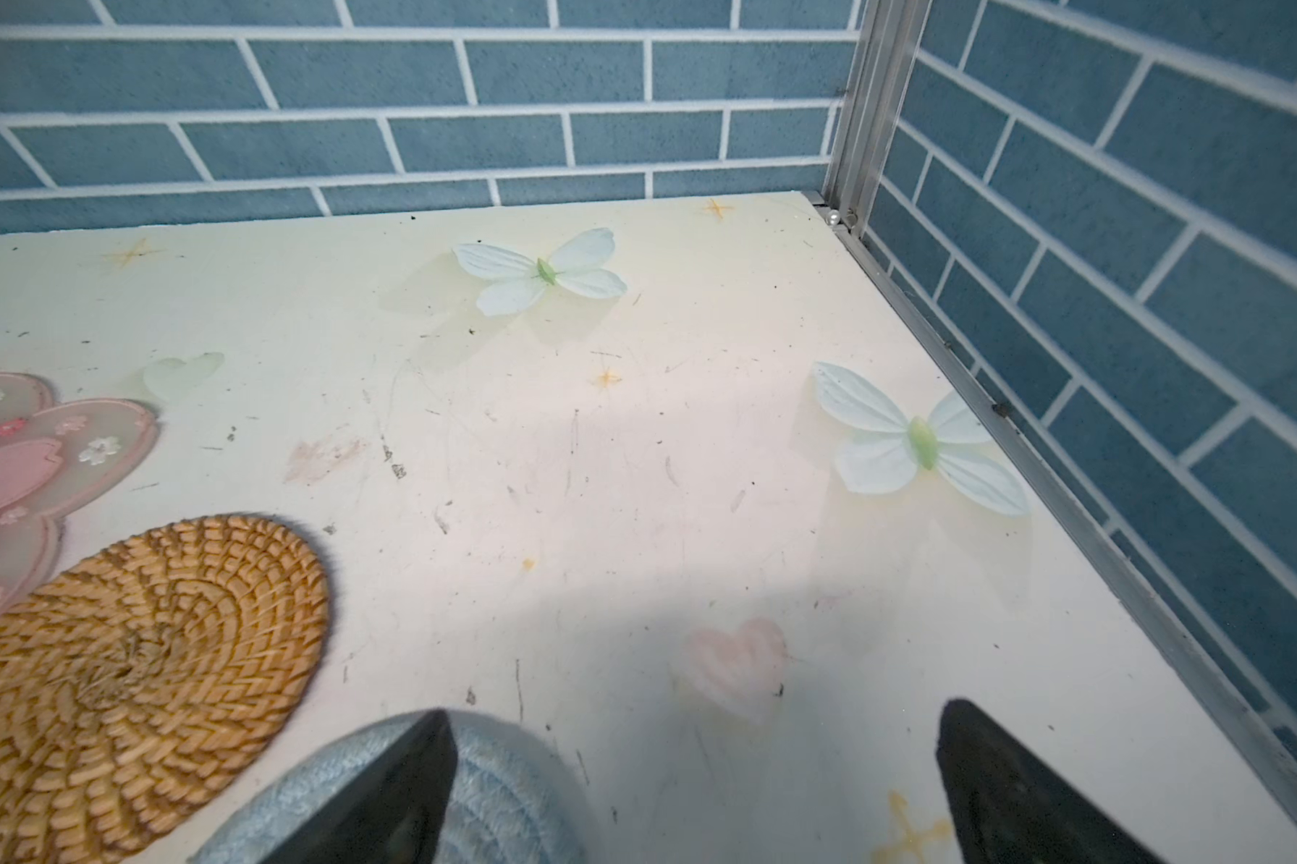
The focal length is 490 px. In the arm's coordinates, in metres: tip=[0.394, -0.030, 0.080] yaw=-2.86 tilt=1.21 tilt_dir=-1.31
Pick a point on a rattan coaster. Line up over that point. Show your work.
Rattan coaster: pixel (150, 666)
Spot straight below the gripper: (677, 795)
Offset right in the picture ≈ -0.171 m
Offset up in the picture ≈ 0.030 m
Picture right, in the arm's axes = (cos(yaw), sin(yaw)) = (cos(-2.86), sin(-2.86)) = (-0.961, -0.278)
Picture up, in the arm's axes = (-sin(yaw), cos(yaw)) = (0.278, -0.961)
Move = offset right · picture right + offset up · picture up = -0.171 · (-0.961, -0.278) + 0.030 · (0.278, -0.961) = (0.173, 0.019) m
Target = tip + move = (0.394, -0.030) + (0.173, 0.019) = (0.567, -0.011) m
Distance to move = √(0.173² + 0.019²) = 0.174 m
Lined up before the move (within 0.02 m)? 0.174 ≥ 0.02, so no
